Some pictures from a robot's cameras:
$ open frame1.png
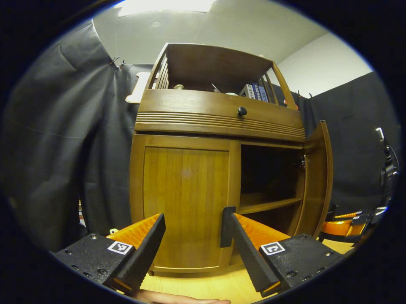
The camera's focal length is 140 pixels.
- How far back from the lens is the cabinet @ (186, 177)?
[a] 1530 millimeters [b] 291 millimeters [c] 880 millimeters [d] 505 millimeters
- [b] 291 millimeters
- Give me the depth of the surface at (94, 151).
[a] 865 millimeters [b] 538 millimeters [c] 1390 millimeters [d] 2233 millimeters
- [b] 538 millimeters
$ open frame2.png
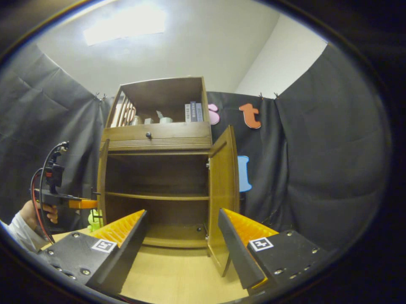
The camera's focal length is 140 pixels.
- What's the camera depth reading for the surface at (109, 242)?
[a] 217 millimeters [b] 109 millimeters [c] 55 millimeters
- [c] 55 millimeters
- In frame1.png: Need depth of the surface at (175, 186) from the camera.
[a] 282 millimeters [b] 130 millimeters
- [a] 282 millimeters
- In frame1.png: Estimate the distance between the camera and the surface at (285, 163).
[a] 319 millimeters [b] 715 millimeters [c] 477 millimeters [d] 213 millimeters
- [c] 477 millimeters
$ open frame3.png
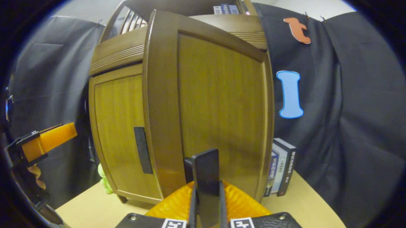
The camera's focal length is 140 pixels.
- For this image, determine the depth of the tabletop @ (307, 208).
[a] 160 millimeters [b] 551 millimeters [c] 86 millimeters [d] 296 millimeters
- [d] 296 millimeters
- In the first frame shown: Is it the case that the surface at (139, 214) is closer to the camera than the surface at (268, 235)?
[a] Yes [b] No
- [b] No
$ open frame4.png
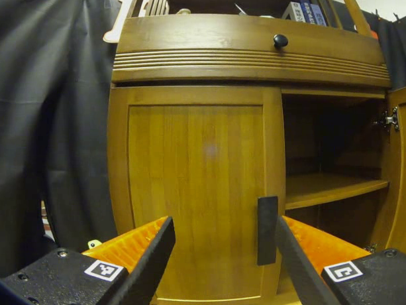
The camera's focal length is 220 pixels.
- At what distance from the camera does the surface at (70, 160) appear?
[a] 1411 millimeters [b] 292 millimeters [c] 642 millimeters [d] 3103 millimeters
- [c] 642 millimeters
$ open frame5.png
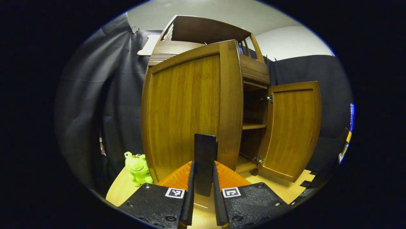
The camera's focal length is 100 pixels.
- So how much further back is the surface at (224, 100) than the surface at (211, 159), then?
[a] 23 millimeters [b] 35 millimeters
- [a] 23 millimeters
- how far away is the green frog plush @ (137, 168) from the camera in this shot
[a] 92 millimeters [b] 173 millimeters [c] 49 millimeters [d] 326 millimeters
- [d] 326 millimeters
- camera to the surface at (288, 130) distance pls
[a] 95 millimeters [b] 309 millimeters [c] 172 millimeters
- [b] 309 millimeters
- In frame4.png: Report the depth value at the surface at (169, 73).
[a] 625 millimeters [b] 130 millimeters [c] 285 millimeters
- [c] 285 millimeters
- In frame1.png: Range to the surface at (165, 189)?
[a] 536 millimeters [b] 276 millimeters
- [b] 276 millimeters
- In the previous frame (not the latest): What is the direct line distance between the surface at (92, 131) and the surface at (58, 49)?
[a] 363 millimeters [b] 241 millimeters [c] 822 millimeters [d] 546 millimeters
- [a] 363 millimeters
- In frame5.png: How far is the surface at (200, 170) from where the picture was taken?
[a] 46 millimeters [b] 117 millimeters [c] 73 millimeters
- [b] 117 millimeters
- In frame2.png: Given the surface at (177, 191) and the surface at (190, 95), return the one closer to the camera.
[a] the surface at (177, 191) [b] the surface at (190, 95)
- [a] the surface at (177, 191)
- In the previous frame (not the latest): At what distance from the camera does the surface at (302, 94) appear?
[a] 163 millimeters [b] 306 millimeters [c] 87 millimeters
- [b] 306 millimeters
